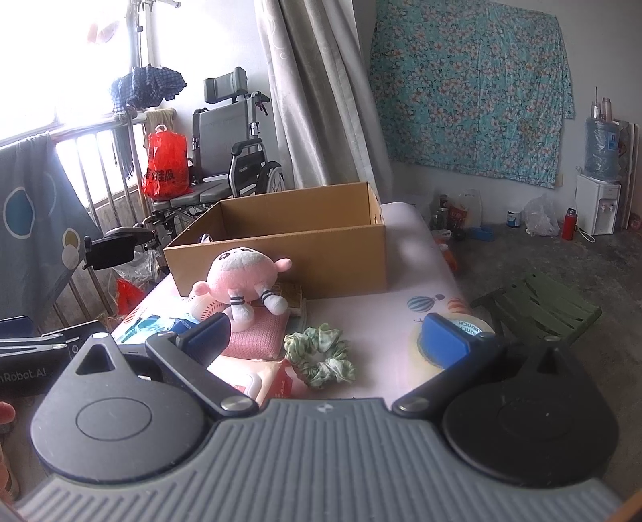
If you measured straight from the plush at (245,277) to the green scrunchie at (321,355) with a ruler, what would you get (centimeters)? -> 14.4
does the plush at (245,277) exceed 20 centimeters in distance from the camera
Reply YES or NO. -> YES
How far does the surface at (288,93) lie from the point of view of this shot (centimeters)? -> 102.6
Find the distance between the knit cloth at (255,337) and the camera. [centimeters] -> 36.9
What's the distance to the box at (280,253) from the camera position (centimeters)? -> 46.8
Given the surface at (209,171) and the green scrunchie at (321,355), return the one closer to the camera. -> green scrunchie at (321,355)
